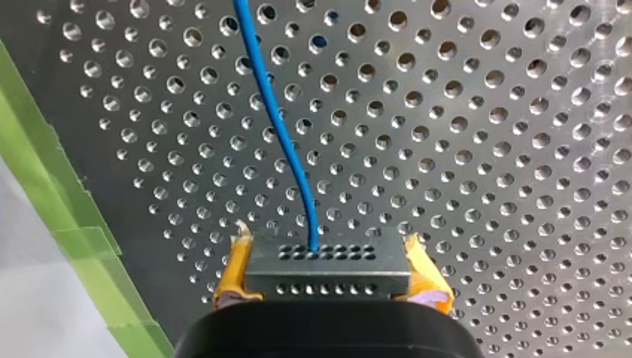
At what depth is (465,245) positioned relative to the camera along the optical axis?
0.923 ft

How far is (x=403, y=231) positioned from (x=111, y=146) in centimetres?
18.3

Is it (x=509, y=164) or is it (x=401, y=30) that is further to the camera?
(x=509, y=164)

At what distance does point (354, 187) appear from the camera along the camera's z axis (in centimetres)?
26.6

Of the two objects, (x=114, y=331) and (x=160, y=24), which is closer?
(x=160, y=24)

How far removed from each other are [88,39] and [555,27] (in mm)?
230

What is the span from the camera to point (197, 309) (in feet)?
1.09

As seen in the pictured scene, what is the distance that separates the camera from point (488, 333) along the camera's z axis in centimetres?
32.1

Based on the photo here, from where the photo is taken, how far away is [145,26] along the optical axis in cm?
22.7

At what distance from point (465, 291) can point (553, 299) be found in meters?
0.06

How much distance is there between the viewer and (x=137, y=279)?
0.32 metres

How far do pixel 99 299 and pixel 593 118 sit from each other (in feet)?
1.12

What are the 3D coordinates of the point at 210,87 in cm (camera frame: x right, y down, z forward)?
(-5.7, -5.6, 24.0)

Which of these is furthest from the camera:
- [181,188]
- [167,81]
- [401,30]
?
[181,188]

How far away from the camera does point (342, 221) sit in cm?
28.0

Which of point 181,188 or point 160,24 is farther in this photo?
point 181,188

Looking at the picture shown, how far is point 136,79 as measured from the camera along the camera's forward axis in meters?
0.24

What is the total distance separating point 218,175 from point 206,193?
14mm

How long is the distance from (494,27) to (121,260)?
27.2cm

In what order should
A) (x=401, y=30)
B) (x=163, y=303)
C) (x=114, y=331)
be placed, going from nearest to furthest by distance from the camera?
(x=401, y=30) < (x=163, y=303) < (x=114, y=331)

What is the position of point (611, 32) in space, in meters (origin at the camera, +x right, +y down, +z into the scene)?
(0.138, -0.075, 0.210)

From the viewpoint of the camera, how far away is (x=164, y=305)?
1.091ft

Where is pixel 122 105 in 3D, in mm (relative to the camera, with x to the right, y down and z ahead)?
(-108, -48, 250)
